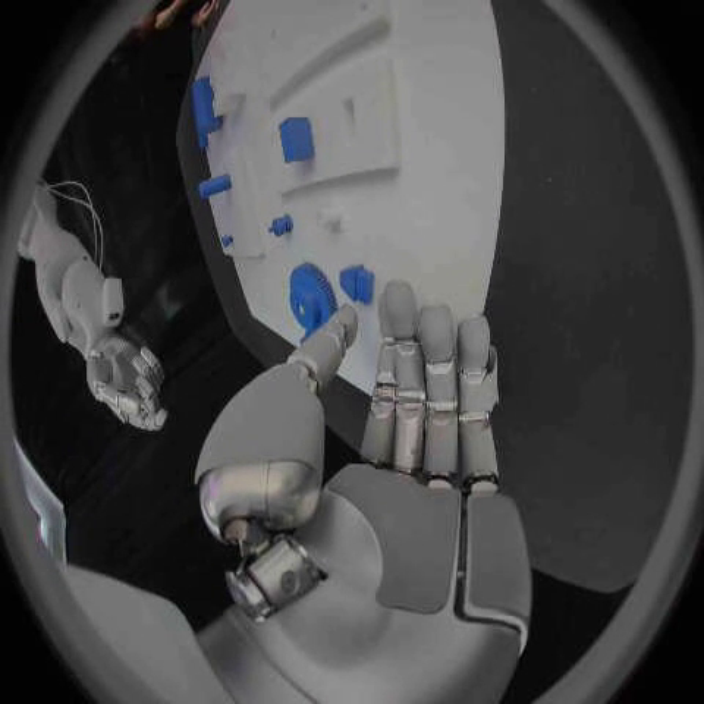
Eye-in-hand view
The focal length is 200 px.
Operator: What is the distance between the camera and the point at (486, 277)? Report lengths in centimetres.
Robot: 8.9 centimetres
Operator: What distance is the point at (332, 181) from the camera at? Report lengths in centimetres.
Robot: 11.7 centimetres
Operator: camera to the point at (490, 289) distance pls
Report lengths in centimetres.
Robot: 9.5 centimetres
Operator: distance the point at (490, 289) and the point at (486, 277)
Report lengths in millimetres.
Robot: 10 millimetres
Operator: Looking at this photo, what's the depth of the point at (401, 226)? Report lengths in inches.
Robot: 4.2 inches
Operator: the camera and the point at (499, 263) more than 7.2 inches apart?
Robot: nope
